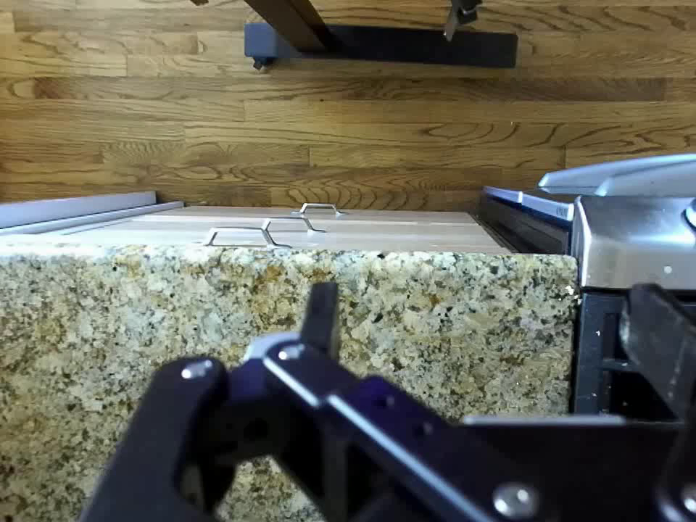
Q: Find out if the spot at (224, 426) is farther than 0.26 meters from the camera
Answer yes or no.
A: no
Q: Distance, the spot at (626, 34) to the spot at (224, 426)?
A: They're about 1.71 meters apart.
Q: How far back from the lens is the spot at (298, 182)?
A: Depth: 1.63 meters.
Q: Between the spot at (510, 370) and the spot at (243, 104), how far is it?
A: Somewhere around 1.30 meters.
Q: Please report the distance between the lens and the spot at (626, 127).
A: Close to 1.50 meters.
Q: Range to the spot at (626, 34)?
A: 1.46 meters from the camera.
